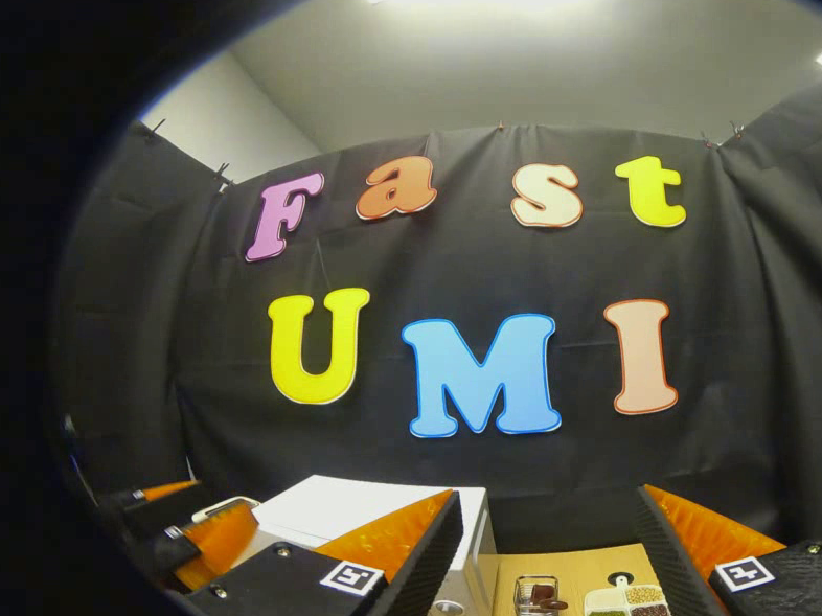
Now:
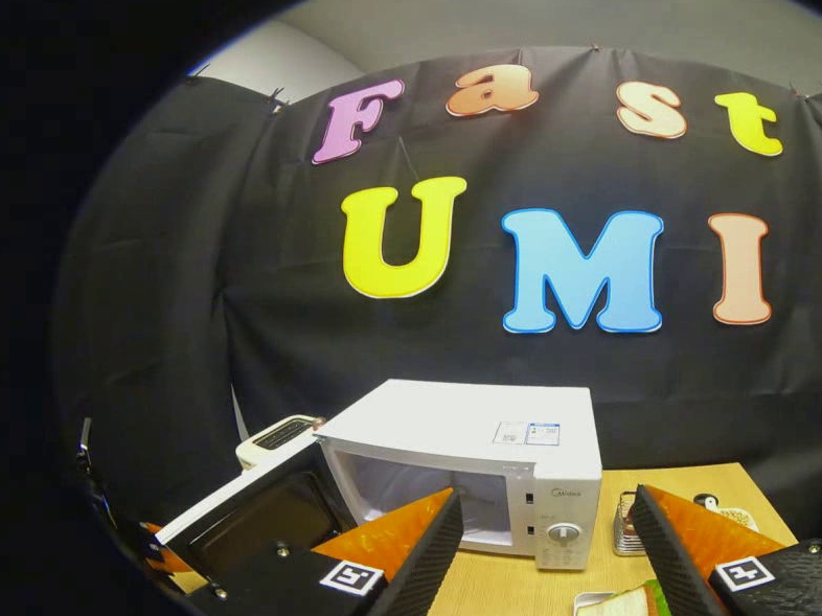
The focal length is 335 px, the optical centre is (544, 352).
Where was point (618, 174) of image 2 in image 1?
[510, 273]
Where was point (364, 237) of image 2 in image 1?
[286, 345]
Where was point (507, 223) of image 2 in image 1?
[407, 335]
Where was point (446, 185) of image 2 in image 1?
[351, 297]
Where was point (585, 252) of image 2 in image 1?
[479, 360]
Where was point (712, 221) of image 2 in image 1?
[608, 312]
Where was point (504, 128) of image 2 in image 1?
[405, 231]
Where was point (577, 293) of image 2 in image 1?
[475, 400]
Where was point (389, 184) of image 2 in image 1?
[307, 291]
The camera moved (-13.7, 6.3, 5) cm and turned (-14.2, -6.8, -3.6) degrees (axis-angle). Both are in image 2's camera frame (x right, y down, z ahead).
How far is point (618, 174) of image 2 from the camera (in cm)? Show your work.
Same point in image 1: (510, 273)
Lens distortion: too large to triangulate
Depth by eye ~ 61.5 cm
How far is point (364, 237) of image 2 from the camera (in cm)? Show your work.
Same point in image 1: (286, 345)
Lens distortion: too large to triangulate
Depth by eye ~ 64.3 cm
